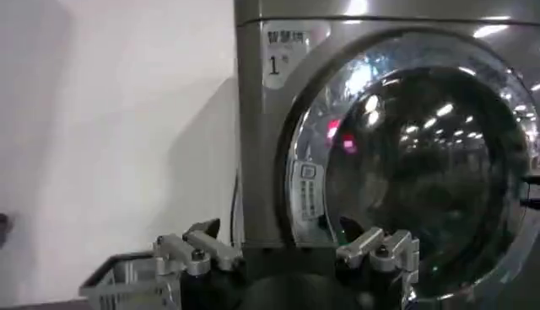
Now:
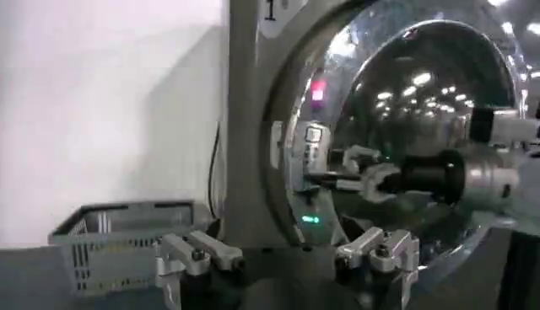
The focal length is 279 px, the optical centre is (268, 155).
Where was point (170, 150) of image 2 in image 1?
[193, 196]
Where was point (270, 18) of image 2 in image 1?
[273, 72]
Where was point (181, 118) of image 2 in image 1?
[202, 165]
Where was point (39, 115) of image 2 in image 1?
[74, 172]
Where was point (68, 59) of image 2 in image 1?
[101, 120]
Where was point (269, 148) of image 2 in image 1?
[282, 190]
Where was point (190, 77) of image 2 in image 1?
[208, 126]
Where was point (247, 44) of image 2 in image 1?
[255, 96]
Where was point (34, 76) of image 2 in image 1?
[71, 137]
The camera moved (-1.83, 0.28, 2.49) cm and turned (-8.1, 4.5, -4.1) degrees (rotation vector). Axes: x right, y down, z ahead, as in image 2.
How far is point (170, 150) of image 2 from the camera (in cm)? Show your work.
Same point in image 1: (193, 196)
Lens distortion: small
With the camera's turn undone = (193, 196) rotated by (8.1, -4.5, 4.1) degrees = (168, 150)
Shift in x = 168 - 170 = -2 px, too small to triangulate
Estimated depth ≈ 116.4 cm
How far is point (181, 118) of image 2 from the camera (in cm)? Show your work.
Same point in image 1: (202, 165)
Lens distortion: small
With the camera's turn undone = (202, 165) rotated by (8.1, -4.5, 4.1) degrees = (179, 120)
Shift in x = 179 - 181 = -2 px, too small to triangulate
Estimated depth ≈ 115.2 cm
